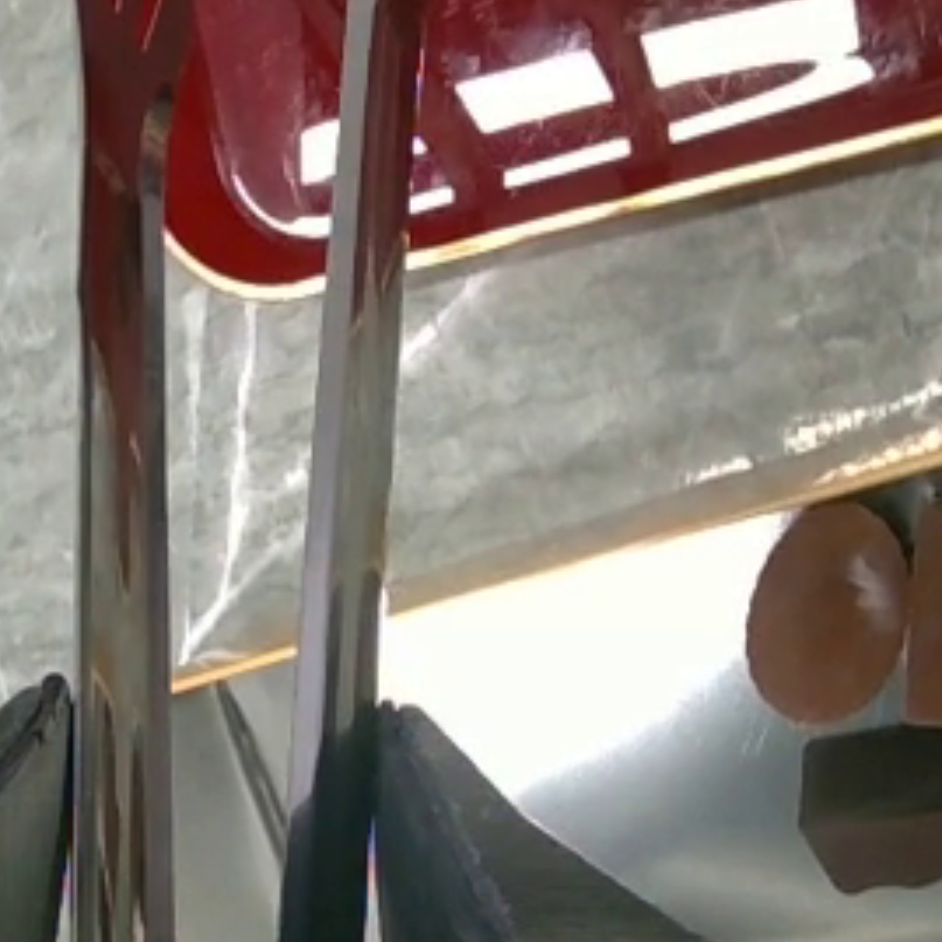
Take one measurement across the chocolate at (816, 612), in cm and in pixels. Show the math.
Actual size ≈ 2.4 cm
Endpoints: (751, 612), (905, 612)
Apparent size = 905 − 751 = 154 px
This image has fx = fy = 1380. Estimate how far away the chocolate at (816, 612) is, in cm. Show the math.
Distance = focal length × actual size ÷ apparent size = 1380 × 2.4 ÷ 154 = 21.5 cm
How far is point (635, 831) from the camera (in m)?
0.266
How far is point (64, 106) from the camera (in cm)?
29.0
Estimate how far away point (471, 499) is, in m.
0.269
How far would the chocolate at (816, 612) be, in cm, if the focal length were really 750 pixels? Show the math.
Distance = focal length × actual size ÷ apparent size = 750 × 2.4 ÷ 154 = 11.7 cm
